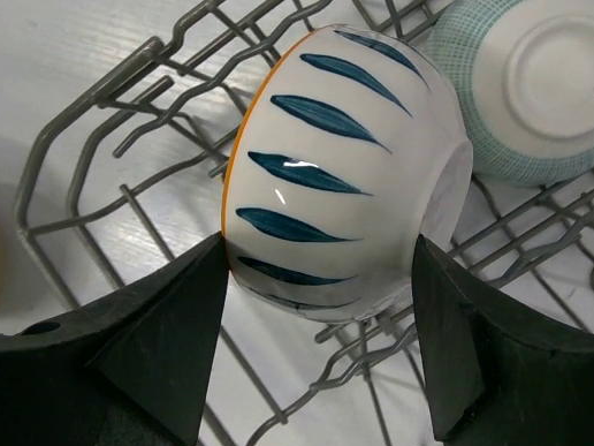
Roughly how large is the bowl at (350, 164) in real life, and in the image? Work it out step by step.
True size ≈ 9.4 cm
Edges: (301, 315), (393, 40)
Size in pixels = √((393 - 301)² + (315 - 40)²) = 290 px
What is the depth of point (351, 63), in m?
0.133
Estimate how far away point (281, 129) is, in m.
0.126
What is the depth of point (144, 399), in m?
0.085
